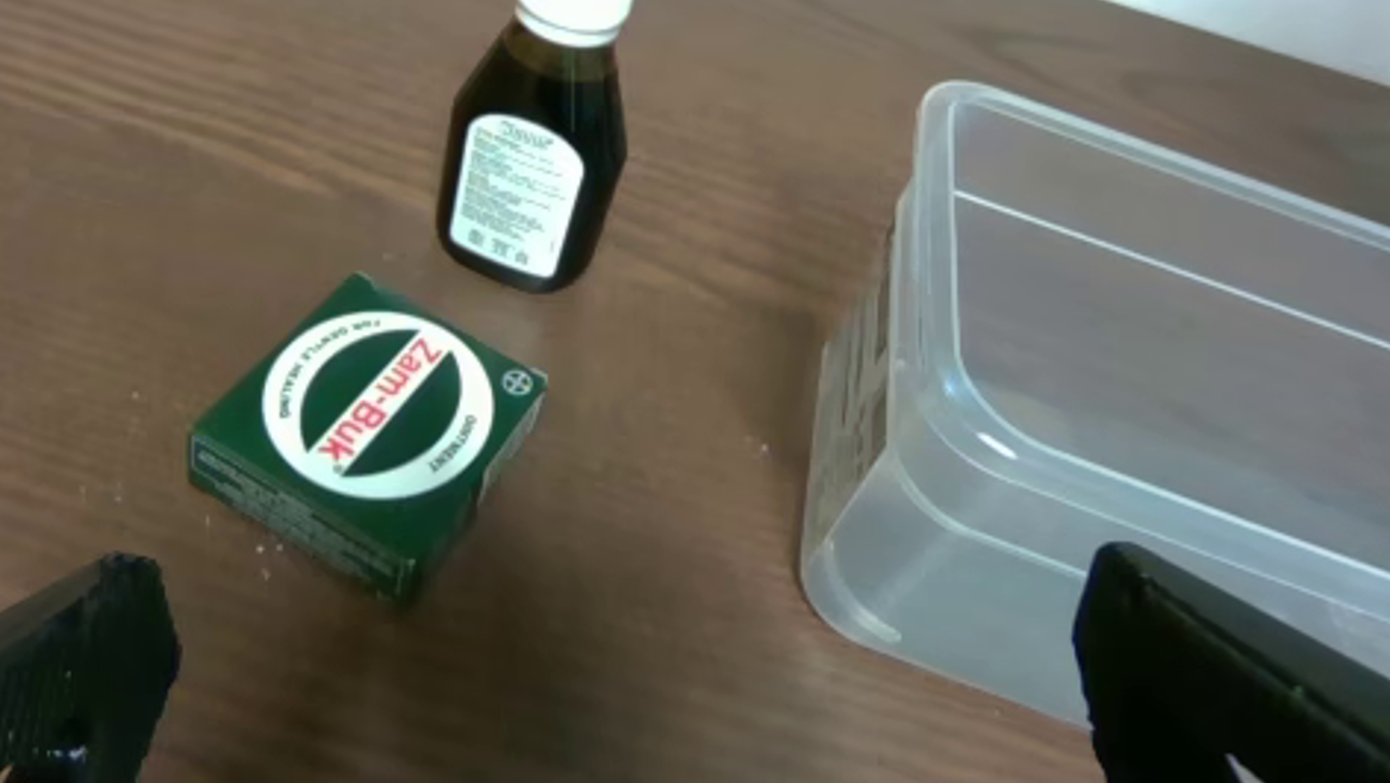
**Panning which way, left or right, would carry the dark green Bayer box near 354,445 out of view before it ever reaches the centre?**
Right

**After spinning the image half a turn, is the dark green Bayer box near 354,445 on the left-hand side?**
No

